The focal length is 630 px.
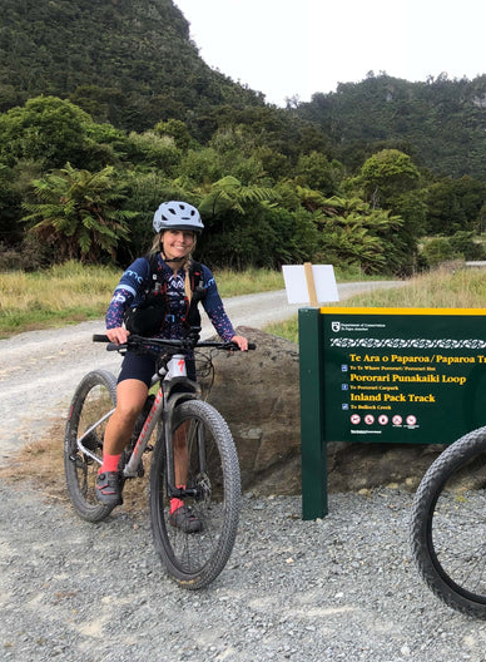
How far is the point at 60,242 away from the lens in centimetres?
1970

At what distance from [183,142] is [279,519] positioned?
3804cm

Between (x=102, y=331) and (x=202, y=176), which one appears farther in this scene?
(x=202, y=176)

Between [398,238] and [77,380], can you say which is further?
[398,238]

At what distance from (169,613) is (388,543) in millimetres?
1286

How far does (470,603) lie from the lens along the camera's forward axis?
8.96 feet

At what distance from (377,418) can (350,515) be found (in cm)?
66

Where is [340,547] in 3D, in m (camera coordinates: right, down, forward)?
(0.53, 1.18, 3.47)

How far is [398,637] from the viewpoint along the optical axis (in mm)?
2656

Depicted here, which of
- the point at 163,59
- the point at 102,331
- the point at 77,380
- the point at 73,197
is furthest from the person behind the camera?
the point at 163,59

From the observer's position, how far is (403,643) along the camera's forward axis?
2613 millimetres

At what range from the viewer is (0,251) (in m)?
19.4

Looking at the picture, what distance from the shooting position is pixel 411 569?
3.20 meters

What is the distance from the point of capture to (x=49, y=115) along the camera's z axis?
2451 cm

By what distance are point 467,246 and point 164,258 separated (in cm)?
5231

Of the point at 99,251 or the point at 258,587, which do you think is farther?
the point at 99,251

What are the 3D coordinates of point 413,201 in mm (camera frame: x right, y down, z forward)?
(12845, -9749, 47004)

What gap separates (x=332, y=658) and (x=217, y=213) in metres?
22.0

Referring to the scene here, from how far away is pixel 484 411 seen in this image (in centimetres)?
347

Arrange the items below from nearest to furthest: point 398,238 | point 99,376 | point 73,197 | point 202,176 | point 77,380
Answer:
1. point 99,376
2. point 77,380
3. point 73,197
4. point 202,176
5. point 398,238

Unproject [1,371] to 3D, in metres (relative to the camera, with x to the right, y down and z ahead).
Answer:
(-3.22, 0.54, 8.37)

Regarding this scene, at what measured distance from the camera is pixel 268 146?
50.5 meters

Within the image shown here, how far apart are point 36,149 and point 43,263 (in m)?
6.89
